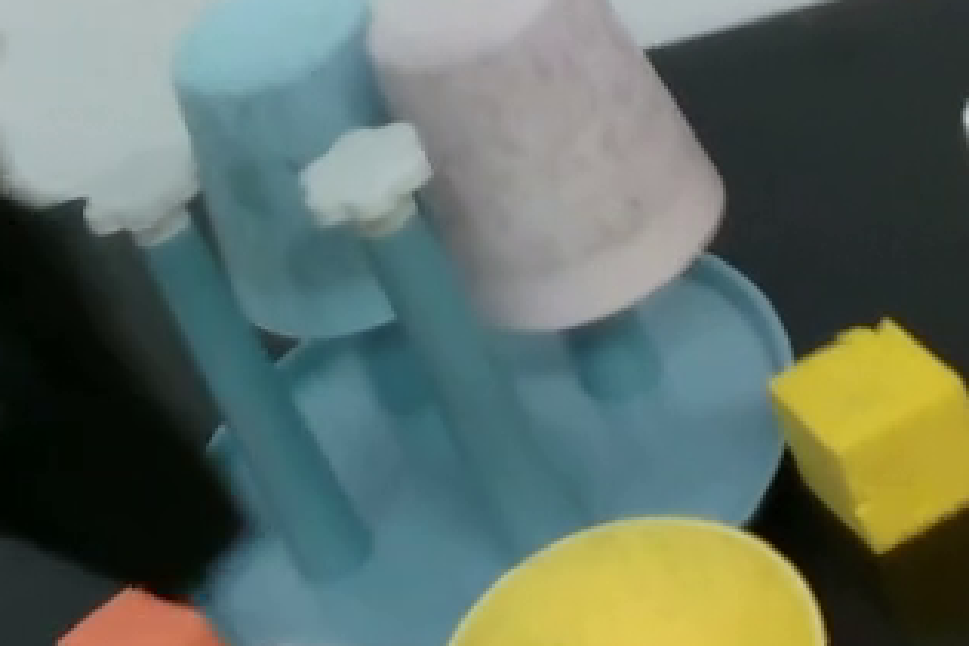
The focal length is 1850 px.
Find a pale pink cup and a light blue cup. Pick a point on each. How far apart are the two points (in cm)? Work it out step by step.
Pale pink cup: pixel (539, 136), depth ≈ 41.8 cm
Light blue cup: pixel (287, 136), depth ≈ 43.3 cm
Offset across the image ≈ 5.6 cm
Depth offset = 43.3 - 41.8 = 1.5 cm
Distance = √(offset across the image² + depth offset²) = √(5.6² + 1.5²) = 5.8 cm
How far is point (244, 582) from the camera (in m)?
0.491
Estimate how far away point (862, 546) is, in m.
0.419
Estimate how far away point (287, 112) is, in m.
0.429
